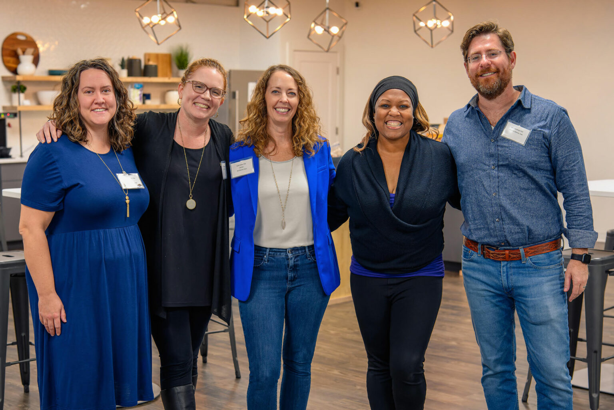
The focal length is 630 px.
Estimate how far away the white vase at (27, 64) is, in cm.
813.3
